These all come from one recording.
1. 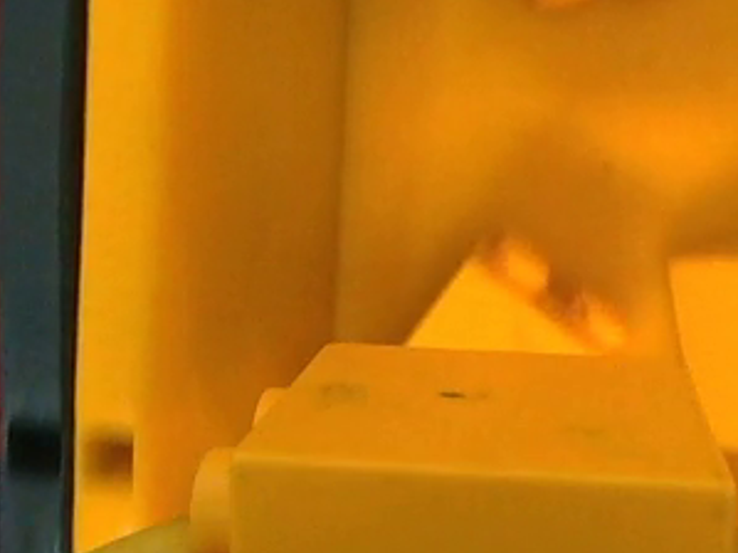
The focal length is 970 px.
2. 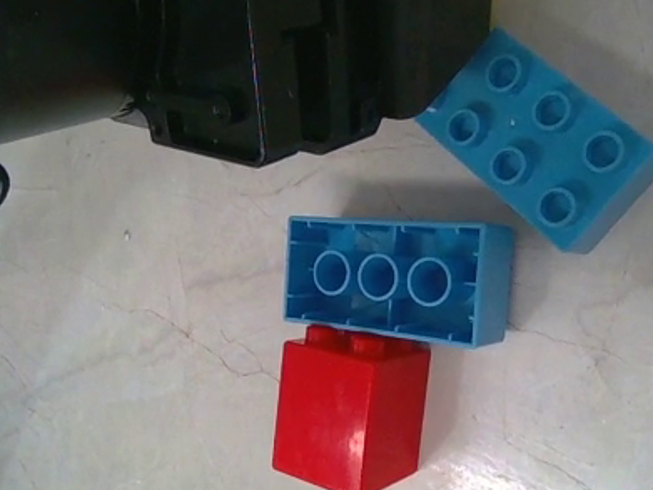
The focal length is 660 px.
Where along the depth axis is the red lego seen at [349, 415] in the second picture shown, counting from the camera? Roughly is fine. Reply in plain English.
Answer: Roughly 0.17 meters.
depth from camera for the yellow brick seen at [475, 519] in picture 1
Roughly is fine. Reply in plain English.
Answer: Close to 0.07 meters.
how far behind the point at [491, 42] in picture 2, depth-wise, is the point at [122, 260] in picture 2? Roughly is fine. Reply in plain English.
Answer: It's 0.12 meters farther away.
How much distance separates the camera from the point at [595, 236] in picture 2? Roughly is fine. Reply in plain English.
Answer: 0.16 meters.
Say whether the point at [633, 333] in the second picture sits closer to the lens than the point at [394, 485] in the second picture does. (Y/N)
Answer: Y
